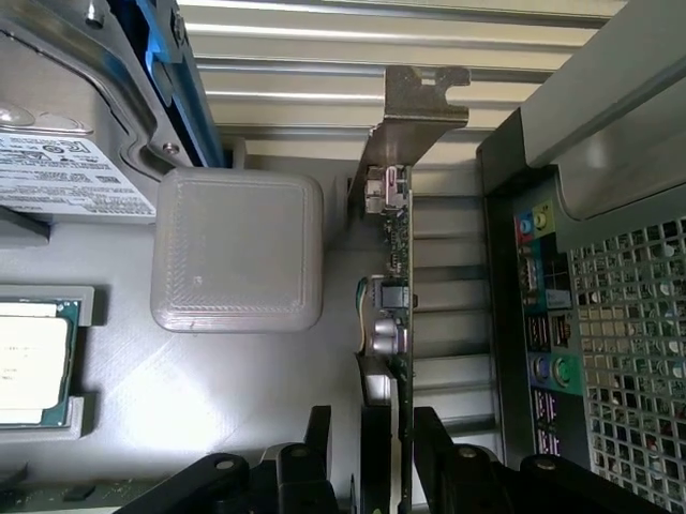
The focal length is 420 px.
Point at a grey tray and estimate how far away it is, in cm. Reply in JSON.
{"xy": [214, 418], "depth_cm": 19.5}
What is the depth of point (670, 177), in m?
0.13
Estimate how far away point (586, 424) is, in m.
0.17
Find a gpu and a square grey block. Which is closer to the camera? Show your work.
Gpu: pixel (404, 268), depth ≈ 13.4 cm
Square grey block: pixel (236, 252), depth ≈ 7.0 cm
Depths: 7.0 < 13.4
Closer: square grey block
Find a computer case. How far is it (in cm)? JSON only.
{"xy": [600, 96], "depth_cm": 14.1}
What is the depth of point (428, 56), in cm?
25.0
